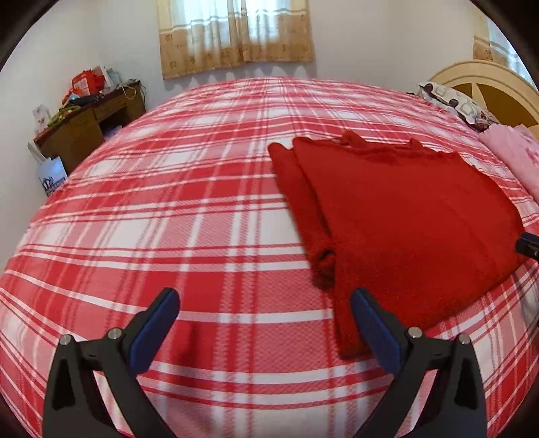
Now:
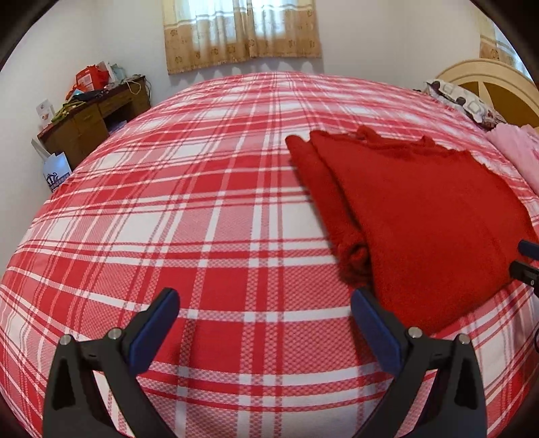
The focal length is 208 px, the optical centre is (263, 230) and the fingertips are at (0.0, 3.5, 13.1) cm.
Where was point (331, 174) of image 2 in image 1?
[308, 181]
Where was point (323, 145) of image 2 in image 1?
[303, 152]
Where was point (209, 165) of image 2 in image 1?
[195, 173]
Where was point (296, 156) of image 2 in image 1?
[277, 163]
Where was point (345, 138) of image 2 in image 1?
[328, 144]
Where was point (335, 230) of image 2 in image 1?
[308, 236]
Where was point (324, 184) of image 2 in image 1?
[301, 191]
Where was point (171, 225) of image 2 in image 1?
[157, 231]
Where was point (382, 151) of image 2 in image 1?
[365, 156]
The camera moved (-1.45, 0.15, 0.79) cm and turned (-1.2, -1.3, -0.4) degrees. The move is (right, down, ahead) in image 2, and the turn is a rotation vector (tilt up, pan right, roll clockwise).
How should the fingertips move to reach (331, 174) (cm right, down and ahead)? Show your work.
Match in image 1: (308, 181)
Lens distortion: too large to triangulate
Depth ≈ 16.5 cm
Right of the camera ≈ 5.8 cm
Down from the camera ≈ -4.8 cm
From the fingertips = (right, down, depth) − fingertips = (5.8, -4.8, 16.5) − (0.0, 3.5, 13.1) = (5.8, -8.3, 3.4) cm
Would the fingertips close on that exact spot? no
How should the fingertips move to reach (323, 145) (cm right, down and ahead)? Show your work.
Match in image 1: (303, 152)
Lens distortion: too large to triangulate
Depth ≈ 20.4 cm
Right of the camera ≈ 6.5 cm
Down from the camera ≈ -9.1 cm
From the fingertips = (right, down, depth) − fingertips = (6.5, -9.1, 20.4) − (0.0, 3.5, 13.1) = (6.5, -12.6, 7.3) cm
Would the fingertips close on that exact spot? no
